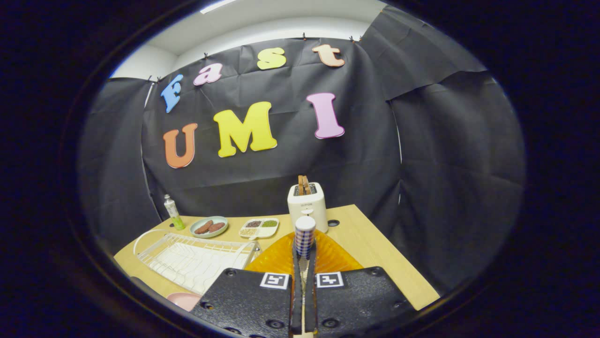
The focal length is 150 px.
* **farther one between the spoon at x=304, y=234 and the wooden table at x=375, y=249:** the wooden table
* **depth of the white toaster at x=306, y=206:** 46.5 centimetres
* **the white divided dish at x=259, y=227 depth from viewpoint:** 57.4 centimetres
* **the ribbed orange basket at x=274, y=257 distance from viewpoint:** 9.3 centimetres
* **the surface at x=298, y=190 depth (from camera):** 57.5 centimetres
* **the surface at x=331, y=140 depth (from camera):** 79.8 centimetres
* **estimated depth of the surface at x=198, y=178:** 76.7 centimetres
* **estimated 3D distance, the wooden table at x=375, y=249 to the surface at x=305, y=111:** 80.2 centimetres
